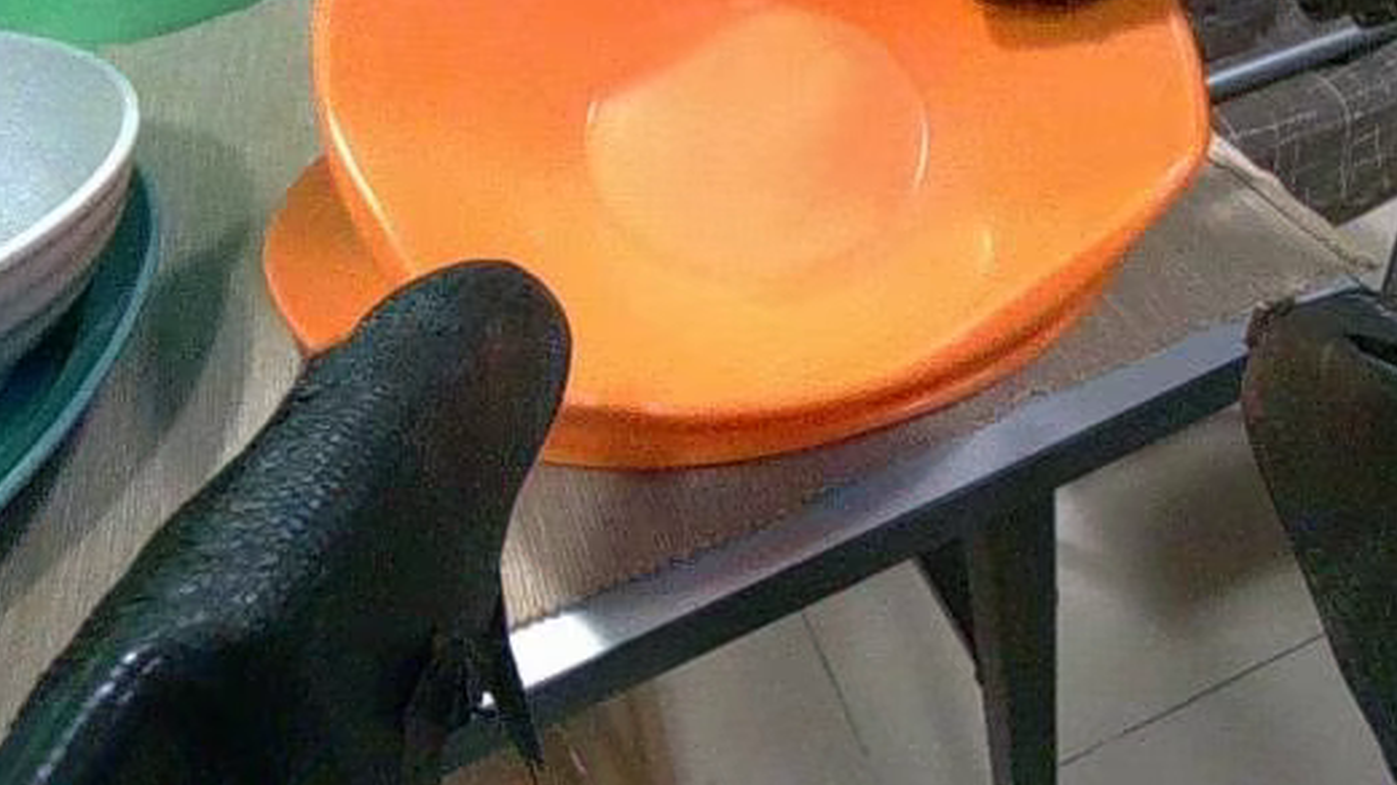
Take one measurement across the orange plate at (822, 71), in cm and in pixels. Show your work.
True span ≈ 18.2 cm
Endpoints: (327, 154), (1181, 12)
Span in pixels = √((1181 − 327)² + (154 − 12)²) = 866 px
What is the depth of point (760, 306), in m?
0.256
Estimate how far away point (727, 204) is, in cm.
27.9
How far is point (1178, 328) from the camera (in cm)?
26.0
